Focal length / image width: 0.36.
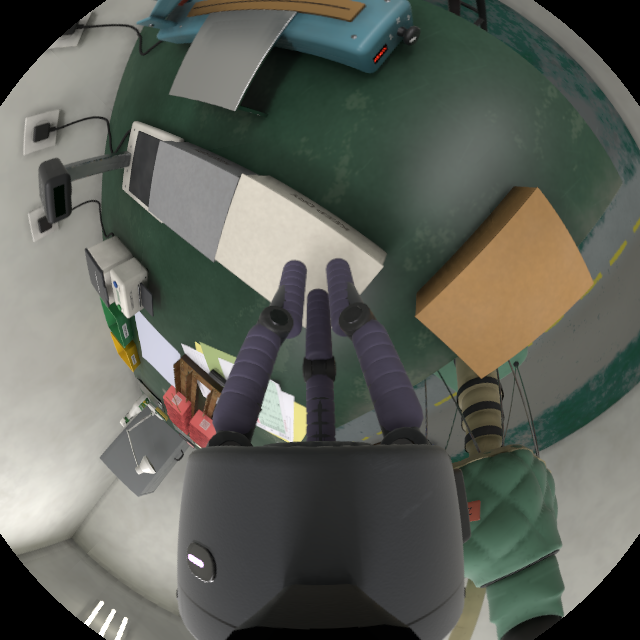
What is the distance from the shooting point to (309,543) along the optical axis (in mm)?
23

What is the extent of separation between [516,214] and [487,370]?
0.477 ft

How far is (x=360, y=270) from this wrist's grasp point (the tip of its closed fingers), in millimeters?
69

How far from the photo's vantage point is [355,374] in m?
0.315

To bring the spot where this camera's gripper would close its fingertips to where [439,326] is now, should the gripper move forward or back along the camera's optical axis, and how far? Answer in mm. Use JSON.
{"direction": "forward", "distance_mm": 52}

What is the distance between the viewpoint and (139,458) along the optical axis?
3.764 feet

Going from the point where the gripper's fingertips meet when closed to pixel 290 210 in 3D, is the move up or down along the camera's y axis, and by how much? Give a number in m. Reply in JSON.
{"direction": "up", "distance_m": 0.074}

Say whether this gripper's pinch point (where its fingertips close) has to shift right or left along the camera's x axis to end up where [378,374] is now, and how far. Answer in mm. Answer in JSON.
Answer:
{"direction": "right", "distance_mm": 20}

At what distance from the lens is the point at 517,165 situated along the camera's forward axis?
4.56 inches

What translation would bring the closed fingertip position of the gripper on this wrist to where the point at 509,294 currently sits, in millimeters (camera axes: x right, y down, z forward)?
(153, -3, 12)

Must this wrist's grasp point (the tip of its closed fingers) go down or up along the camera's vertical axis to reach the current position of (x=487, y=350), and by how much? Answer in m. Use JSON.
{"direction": "down", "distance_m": 0.045}

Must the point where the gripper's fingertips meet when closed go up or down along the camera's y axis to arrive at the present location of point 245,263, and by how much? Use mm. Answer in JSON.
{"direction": "up", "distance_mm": 41}

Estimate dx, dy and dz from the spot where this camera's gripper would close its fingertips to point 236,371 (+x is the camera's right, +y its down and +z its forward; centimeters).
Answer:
(-2.5, 3.4, -5.9)

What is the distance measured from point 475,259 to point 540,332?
0.099 meters

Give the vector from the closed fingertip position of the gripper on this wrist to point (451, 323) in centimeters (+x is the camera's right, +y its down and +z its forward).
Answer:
(11.3, 2.0, 4.6)

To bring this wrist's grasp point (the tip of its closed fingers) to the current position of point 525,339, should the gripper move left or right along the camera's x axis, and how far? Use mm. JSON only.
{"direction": "right", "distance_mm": 187}

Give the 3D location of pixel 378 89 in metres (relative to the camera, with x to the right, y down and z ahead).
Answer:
(0.051, -0.203, 0.127)

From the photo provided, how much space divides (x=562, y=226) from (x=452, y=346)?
145 mm

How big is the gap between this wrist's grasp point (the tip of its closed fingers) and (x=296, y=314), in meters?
0.035

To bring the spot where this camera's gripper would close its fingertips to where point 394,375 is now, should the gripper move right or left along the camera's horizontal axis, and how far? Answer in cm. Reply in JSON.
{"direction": "right", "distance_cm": 2.4}
